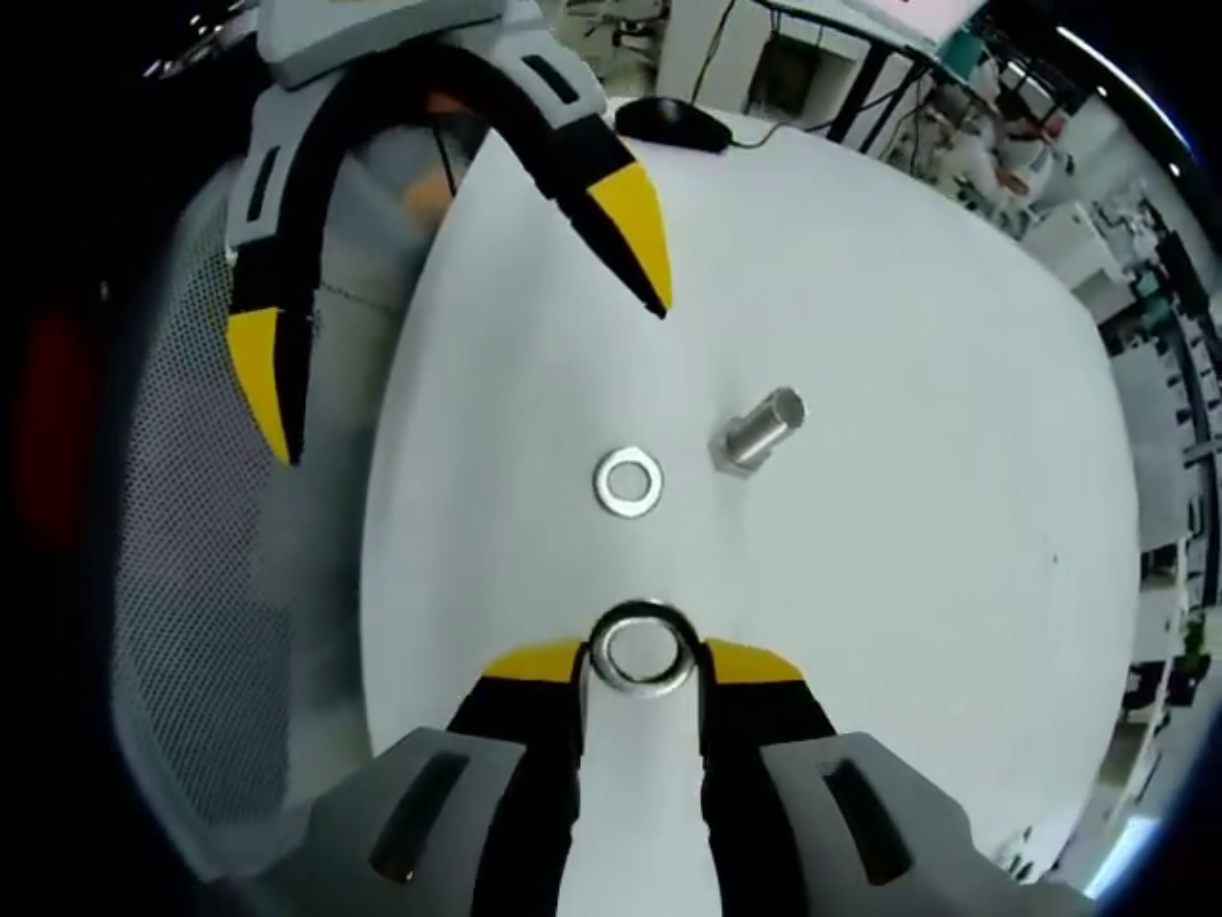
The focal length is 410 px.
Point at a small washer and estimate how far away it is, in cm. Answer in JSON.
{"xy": [625, 457], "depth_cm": 20.9}
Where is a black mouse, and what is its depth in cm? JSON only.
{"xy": [655, 119], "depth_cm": 26.0}
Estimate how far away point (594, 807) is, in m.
0.16
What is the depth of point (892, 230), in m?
0.28
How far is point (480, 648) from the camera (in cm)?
18.2
